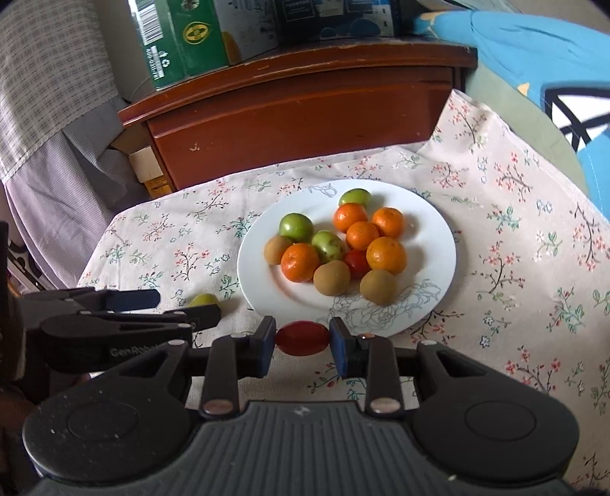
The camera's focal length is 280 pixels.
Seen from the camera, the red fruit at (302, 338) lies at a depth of 13.2 centimeters.
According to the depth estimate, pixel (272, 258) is 25.7 centimeters from the camera.
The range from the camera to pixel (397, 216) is 25.0 centimeters.
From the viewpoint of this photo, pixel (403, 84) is 29.9 centimeters away.
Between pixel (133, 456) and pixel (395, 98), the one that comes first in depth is pixel (133, 456).
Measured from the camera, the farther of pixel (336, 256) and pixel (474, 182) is pixel (474, 182).
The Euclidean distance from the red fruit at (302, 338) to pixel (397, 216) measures 16.6 centimeters.
